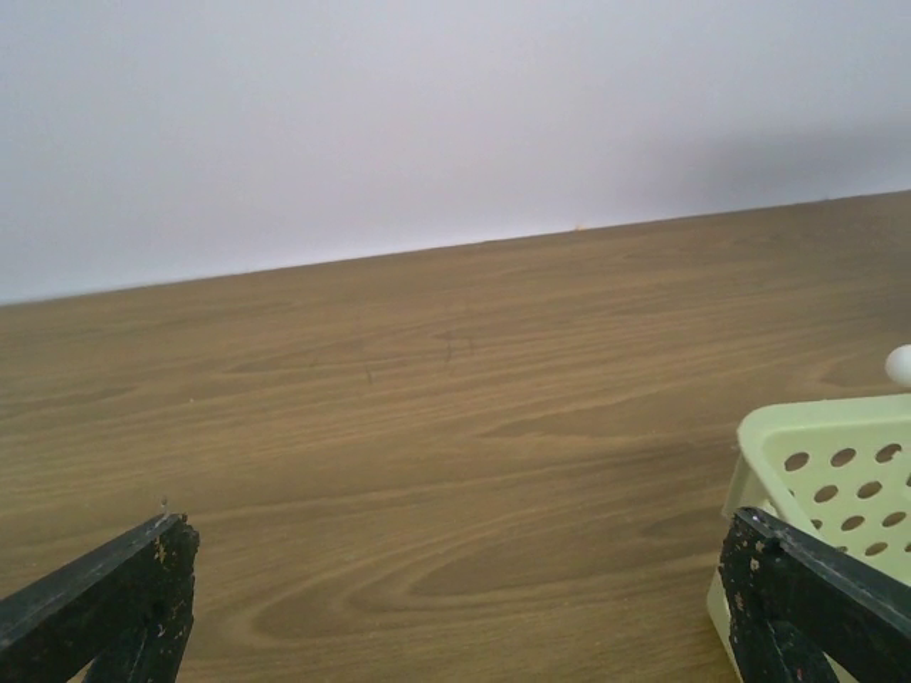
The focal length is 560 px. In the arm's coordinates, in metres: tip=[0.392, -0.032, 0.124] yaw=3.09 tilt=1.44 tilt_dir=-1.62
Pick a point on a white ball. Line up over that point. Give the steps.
White ball: pixel (900, 359)
Spot straight below the gripper: below the picture
Offset right in the picture ≈ 0.154 m
Offset up in the picture ≈ 0.098 m
Picture right, in the arm's axes = (cos(yaw), sin(yaw)) = (cos(3.09), sin(3.09)) = (-0.999, 0.052)
Picture up, in the arm's axes = (-sin(yaw), cos(yaw)) = (-0.052, -0.999)
Move = offset right · picture right + offset up · picture up = 0.154 · (-0.999, 0.052) + 0.098 · (-0.052, -0.999) = (-0.159, -0.090) m
New position = tip + move = (0.392, -0.032) + (-0.159, -0.090) = (0.233, -0.122) m
Length of the move = √((-0.159)² + (-0.090)²) = 0.183 m
Lined up to begin with (within 0.02 m)? 0.183 ≥ 0.02, so no
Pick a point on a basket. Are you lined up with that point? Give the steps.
Basket: pixel (823, 466)
Spot straight below the gripper: below the picture
Offset right in the picture ≈ 0.109 m
Offset up in the picture ≈ 0.059 m
Picture right, in the arm's axes = (cos(yaw), sin(yaw)) = (cos(3.09), sin(3.09)) = (-0.999, 0.052)
Picture up, in the arm's axes = (-sin(yaw), cos(yaw)) = (-0.052, -0.999)
Move = offset right · picture right + offset up · picture up = 0.109 · (-0.999, 0.052) + 0.059 · (-0.052, -0.999) = (-0.112, -0.053) m
New position = tip + move = (0.392, -0.032) + (-0.112, -0.053) = (0.280, -0.085) m
Length of the move = √((-0.112)² + (-0.053)²) = 0.124 m
Lined up (within 0.02 m)? 0.124 ≥ 0.02, so no
